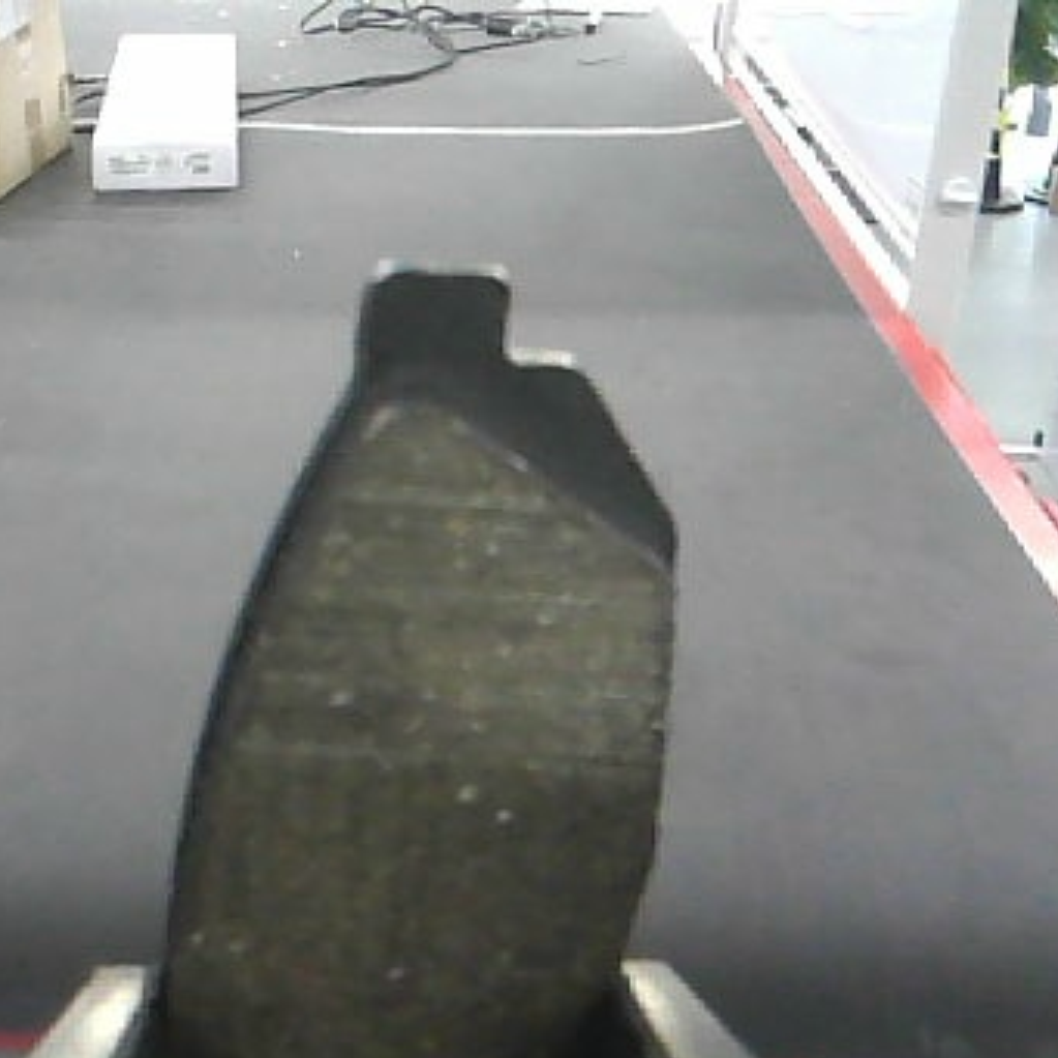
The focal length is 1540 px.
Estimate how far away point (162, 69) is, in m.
1.715
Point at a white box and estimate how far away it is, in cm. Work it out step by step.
Pixel: (169, 125)
Edges: (100, 113), (237, 113)
Span in the image = 237 − 100 = 137 px
True span ≈ 13.6 cm
Distance from the camera = focal length × true span ÷ span in the image = 1540 × 13.6 ÷ 137 = 152.9 cm
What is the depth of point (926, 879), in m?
0.605
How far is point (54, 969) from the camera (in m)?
0.601
